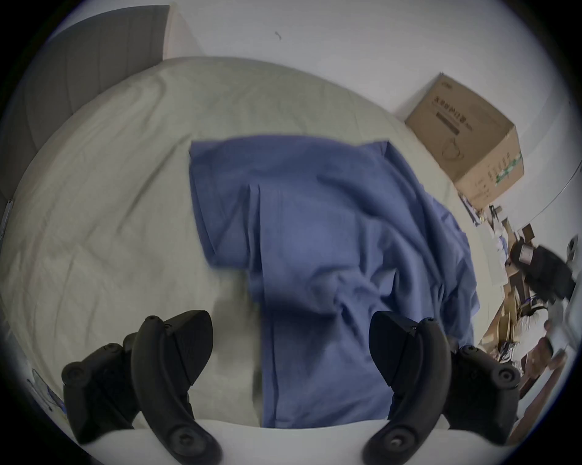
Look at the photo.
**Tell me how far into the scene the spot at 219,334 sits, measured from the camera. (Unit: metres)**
The depth is 0.103 metres.

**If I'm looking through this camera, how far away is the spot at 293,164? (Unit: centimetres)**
The depth is 16.4 centimetres.

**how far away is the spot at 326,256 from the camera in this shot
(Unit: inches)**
Roughly 5.6 inches.

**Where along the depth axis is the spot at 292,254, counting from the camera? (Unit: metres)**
The camera is 0.131 metres from the spot at 292,254.

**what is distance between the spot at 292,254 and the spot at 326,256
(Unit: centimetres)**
Close to 3.0 centimetres.

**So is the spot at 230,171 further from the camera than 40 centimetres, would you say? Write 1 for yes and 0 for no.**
0

